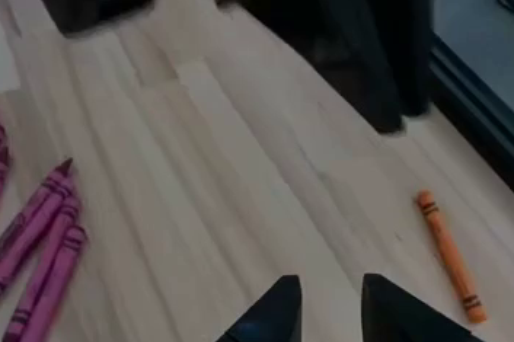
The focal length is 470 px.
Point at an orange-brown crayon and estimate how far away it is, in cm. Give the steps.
Position in the image: (459, 275)
Edge pixels: (421, 191), (480, 322)
Span in the image = √((480 − 421)² + (322 − 191)²) = 144 px
Real span ≈ 8.3 cm
Distance from the camera = focal length × real span / span in the image = 470 × 8.3 / 144 = 27.1 cm
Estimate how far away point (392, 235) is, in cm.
27.6
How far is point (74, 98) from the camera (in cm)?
30.4
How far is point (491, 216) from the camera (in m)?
0.292
